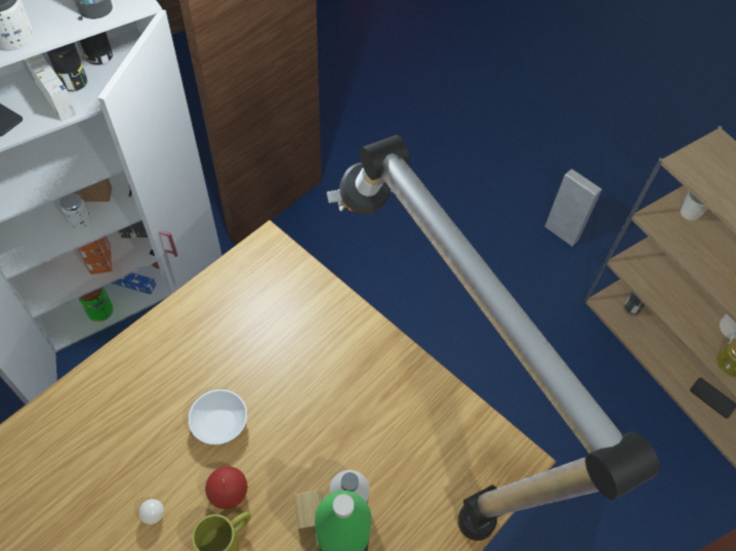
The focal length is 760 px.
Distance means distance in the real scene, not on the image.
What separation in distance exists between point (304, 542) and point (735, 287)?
4.643 ft

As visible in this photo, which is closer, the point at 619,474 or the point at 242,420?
the point at 619,474

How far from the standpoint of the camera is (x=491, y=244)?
2.754 meters

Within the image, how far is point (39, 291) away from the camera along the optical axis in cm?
232.6

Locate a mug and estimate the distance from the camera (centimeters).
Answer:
(218, 538), 136.6 centimeters

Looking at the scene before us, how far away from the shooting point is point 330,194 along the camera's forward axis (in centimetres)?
125.8

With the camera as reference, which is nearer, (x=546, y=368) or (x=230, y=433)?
(x=546, y=368)

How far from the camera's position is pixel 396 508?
4.618 ft

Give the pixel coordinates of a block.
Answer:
(307, 509)

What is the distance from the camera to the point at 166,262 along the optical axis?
2114 millimetres

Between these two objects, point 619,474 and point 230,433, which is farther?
point 230,433

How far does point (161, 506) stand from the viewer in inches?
53.85

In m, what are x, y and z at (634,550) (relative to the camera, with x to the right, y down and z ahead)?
(0.771, 0.798, 2.186)

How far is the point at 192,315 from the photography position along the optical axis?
161.2cm

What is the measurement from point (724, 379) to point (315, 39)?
158.5cm

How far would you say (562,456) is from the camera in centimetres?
233.1

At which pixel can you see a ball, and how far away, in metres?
(151, 511), 1.351 metres

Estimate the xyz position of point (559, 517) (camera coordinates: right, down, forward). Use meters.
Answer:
(0.565, 0.716, 2.230)

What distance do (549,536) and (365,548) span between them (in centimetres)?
115.8

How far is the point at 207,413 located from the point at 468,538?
0.551 meters

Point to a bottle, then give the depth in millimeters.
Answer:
[342, 533], 1126 millimeters
